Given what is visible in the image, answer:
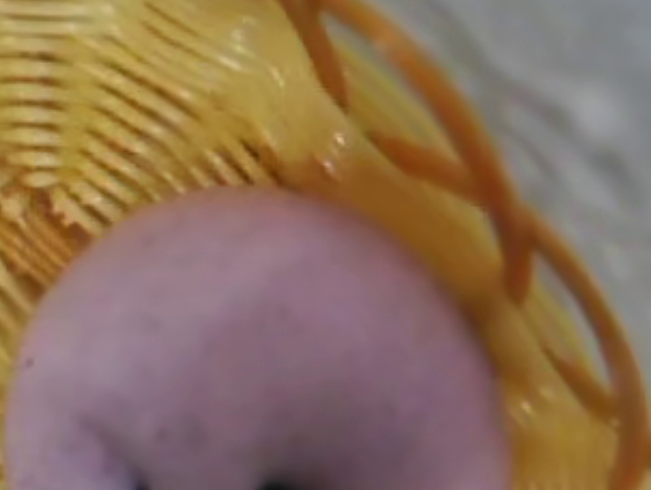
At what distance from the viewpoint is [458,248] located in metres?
0.14

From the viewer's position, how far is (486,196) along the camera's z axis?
14.6 centimetres

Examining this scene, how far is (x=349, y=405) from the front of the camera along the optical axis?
0.12 meters

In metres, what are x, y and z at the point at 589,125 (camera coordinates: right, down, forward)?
(0.033, -0.015, 0.146)

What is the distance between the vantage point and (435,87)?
0.15 m

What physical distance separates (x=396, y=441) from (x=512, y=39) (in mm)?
55

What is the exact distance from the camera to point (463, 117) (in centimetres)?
14.6

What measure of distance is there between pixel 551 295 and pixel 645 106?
0.03 meters

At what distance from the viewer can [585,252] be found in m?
0.15

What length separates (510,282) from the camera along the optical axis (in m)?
0.14

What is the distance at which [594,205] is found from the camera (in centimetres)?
14.9

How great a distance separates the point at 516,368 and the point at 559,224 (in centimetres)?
2.0

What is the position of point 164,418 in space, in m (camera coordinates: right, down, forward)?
(-0.017, 0.018, 0.115)

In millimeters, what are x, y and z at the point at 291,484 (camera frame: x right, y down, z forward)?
(-4, 25, 116)

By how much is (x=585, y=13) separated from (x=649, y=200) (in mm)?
25

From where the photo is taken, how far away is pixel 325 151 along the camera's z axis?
0.14 meters
